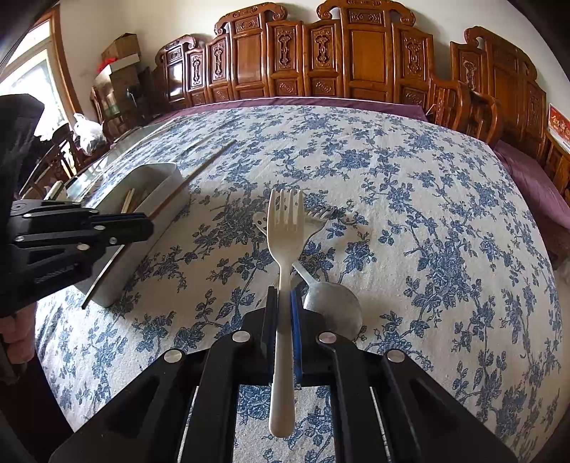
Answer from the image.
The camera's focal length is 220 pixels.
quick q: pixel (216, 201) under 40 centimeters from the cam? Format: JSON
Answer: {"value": true}
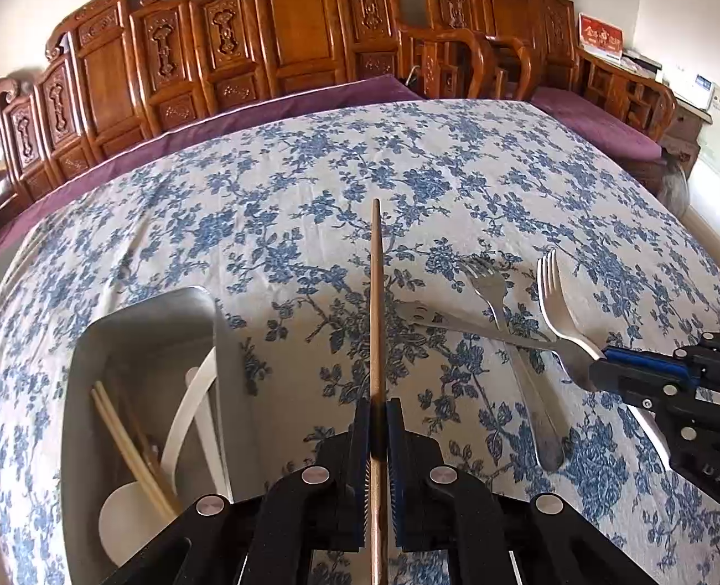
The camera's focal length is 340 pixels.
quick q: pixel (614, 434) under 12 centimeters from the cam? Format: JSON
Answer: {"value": false}
